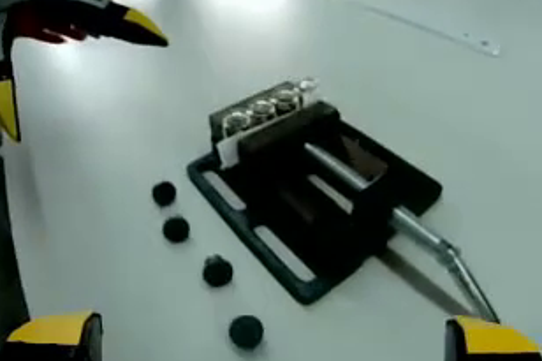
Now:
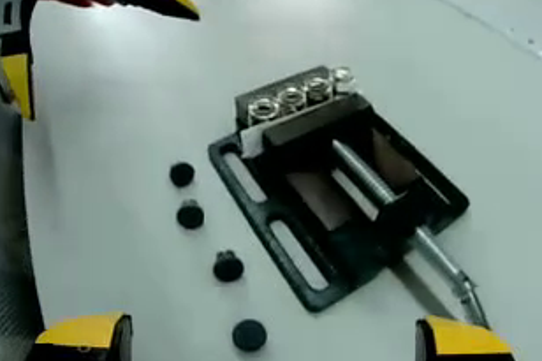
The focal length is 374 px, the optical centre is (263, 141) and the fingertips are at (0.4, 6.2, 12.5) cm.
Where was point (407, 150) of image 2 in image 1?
[376, 150]
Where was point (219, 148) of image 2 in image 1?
[197, 167]
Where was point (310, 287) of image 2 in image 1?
[300, 281]
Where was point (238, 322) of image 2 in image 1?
[233, 320]
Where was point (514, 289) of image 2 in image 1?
[499, 258]
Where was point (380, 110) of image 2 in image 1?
[346, 119]
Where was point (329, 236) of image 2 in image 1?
[312, 232]
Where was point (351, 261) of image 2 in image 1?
[336, 253]
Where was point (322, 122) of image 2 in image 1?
[293, 128]
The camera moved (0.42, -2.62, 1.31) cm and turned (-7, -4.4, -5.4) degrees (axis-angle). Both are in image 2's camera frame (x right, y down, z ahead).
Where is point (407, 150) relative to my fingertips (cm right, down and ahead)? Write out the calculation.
Same point in image 1: (376, 150)
Lens distortion: small
Corrected for the turn = (376, 150) rotated by (7, 4.4, 5.4) degrees = (409, 116)
Disparity in y = 116 − 150 = -34 px
Pixels from centre = 116 − 141 = -25 px
Depth = (focal length × move down − pixels from centre × move ahead) ÷ disparity = (374 × (-2.62) − (-25) × 1.31) ÷ (-34) = (-979.88 − (-32.75)) ÷ (-34) = -947.13 ÷ (-34) = 27.9 cm
Right of the camera ≈ 11.3 cm
Down from the camera ≈ 0.7 cm
Offset = (right, down, depth) − fingertips = (11.3, 0.7, 27.9) − (0.4, 6.2, 12.5) = (10.9, -5.5, 15.4) cm
Between the fingers? no
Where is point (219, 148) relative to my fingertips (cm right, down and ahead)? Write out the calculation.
Same point in image 1: (197, 167)
Lens distortion: small
Corrected for the turn = (197, 167) rotated by (7, 4.4, 5.4) degrees = (226, 116)
Disparity in y = 116 − 148 = -32 px
Pixels from centre = 116 − 141 = -25 px
Depth = (focal length × move down − pixels from centre × move ahead) ÷ disparity = (374 × (-2.62) − (-25) × 1.31) ÷ (-32) = (-979.88 − (-32.75)) ÷ (-32) = -947.13 ÷ (-32) = 29.6 cm
Right of the camera = (x − centre x) × depth ÷ focal length = (219 − 263) × 29.6 ÷ 374 = -3.5 cm
Down from the camera = (y − centre y) × depth ÷ focal length = (148 − 141) × 29.6 ÷ 374 = 0.6 cm
Offset = (right, down, depth) − fingertips = (-3.5, 0.6, 29.6) − (0.4, 6.2, 12.5) = (-3.9, -5.6, 17.1) cm
Between the fingers? no
